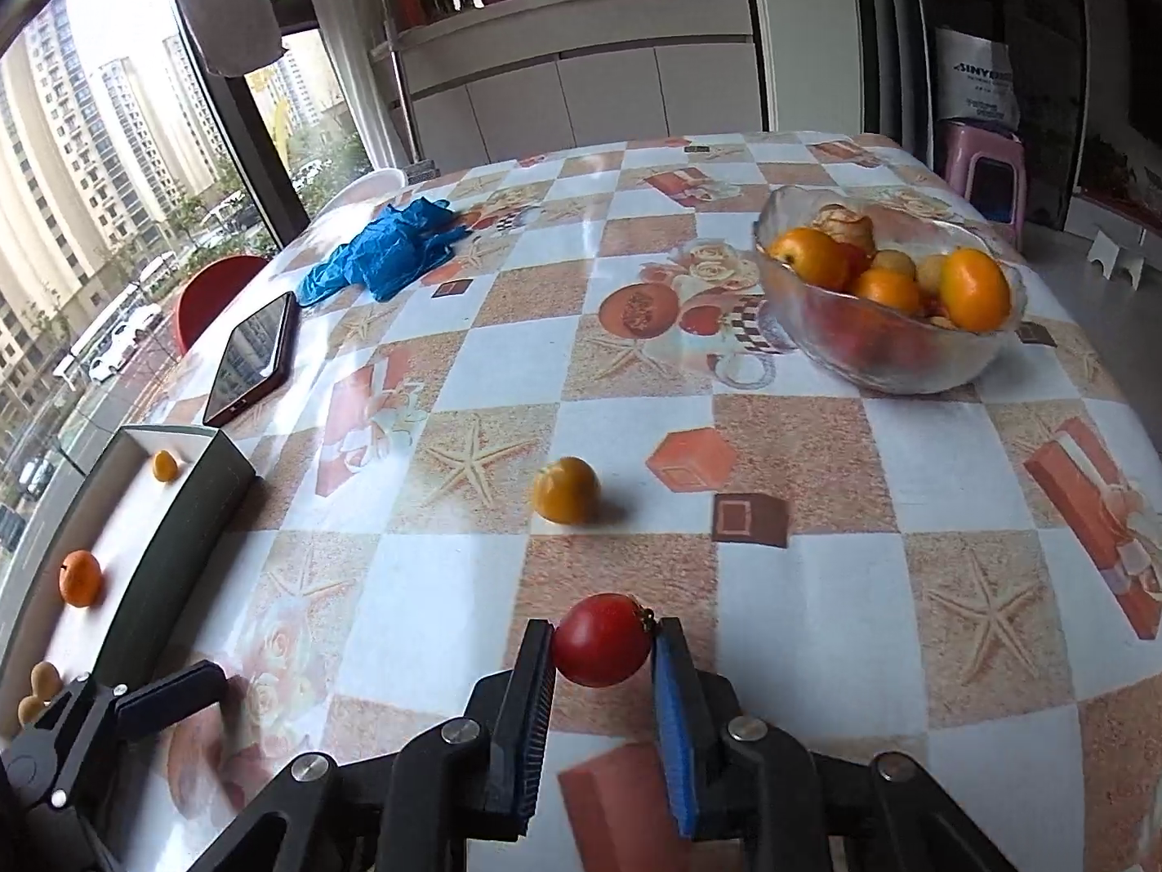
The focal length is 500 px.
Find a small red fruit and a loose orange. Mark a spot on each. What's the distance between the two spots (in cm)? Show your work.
Small red fruit: pixel (601, 640), depth ~ 10.9 cm
Loose orange: pixel (566, 489), depth ~ 16.0 cm
Difference across the image ~ 3.7 cm
Depth difference = 16.0 - 10.9 = 5.1 cm
Total distance = sqrt(difference across the image**2 + depth difference**2) = sqrt(3.7**2 + 5.1**2) = 6.3 cm
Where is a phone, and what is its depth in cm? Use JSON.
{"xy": [254, 360], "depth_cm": 30.1}
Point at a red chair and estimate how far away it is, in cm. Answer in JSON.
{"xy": [213, 295], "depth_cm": 73.5}
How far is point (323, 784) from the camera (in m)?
0.060
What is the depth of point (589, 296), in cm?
25.7
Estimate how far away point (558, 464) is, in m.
0.162
